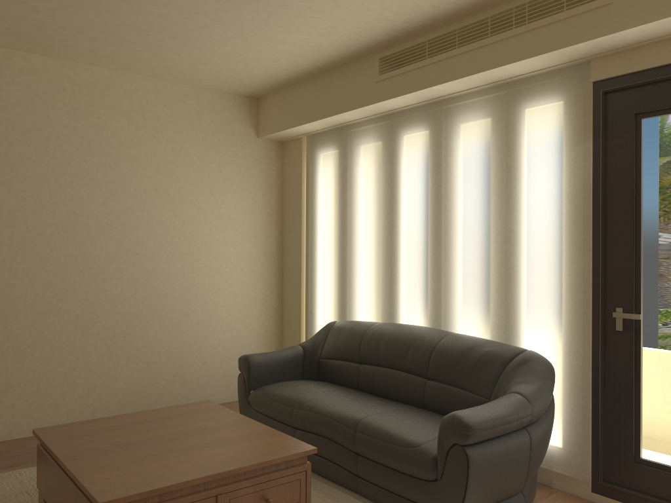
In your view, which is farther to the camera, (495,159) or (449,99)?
(449,99)

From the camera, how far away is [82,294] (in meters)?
4.79

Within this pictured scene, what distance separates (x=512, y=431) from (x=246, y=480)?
4.69 ft

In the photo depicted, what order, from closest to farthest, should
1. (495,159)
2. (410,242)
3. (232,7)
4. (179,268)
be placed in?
(232,7)
(495,159)
(410,242)
(179,268)

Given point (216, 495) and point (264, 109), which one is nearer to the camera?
point (216, 495)

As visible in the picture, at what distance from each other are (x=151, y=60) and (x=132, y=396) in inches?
112

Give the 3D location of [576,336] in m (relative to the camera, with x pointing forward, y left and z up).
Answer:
(3.47, -1.44, -0.51)

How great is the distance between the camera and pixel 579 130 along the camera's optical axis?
3469 millimetres

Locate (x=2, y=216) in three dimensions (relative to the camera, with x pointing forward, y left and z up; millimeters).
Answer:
(4433, 2542, 267)

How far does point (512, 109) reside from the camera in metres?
3.83

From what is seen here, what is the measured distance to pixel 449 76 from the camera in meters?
3.89

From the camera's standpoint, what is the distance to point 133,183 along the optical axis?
506 cm

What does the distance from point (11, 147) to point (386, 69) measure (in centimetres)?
295

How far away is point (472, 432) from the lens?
284 cm

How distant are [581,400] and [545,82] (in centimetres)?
196

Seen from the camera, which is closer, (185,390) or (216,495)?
(216,495)

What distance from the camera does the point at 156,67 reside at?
4.86m

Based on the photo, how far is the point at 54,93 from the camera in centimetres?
466

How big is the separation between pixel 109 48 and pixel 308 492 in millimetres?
3526

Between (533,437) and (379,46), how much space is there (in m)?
2.91

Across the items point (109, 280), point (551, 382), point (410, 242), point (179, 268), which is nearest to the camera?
point (551, 382)

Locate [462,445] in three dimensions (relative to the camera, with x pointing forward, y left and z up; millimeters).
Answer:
(2875, -627, -961)

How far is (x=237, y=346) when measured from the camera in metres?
5.69
